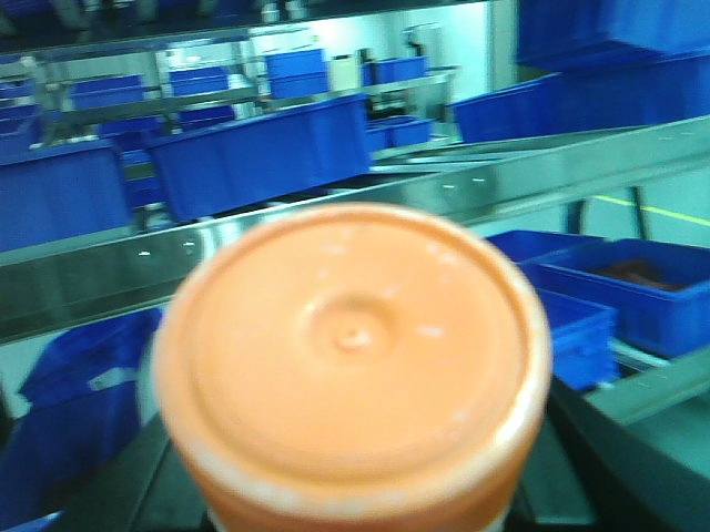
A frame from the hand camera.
> From this vantage point, how far off is the point at column 413, row 224 in cm? Digits only.
9.1
> Check if the point at column 353, row 359 is closer to camera than the point at column 653, row 40.
Yes
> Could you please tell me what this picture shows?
The picture shows a round, glossy orange object close to the camera, with many blue plastic bins and metal conveyor-like rails behind it.
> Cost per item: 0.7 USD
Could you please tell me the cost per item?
It is 0.7 USD.
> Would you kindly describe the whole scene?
A smooth, round orange object with a small raised point at its centre fills much of the foreground. Behind it, slightly out of focus, are blue plastic bins on and around metal rails and shelving. The setting looks like an industrial or warehouse space with a greenish floor.
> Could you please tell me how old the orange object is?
I'm sorry, but I can't tell its age from the photo.
> Estimate the distance from the camera to the point at column 545, row 20. Report lengths in cm. Digits only.
123.8
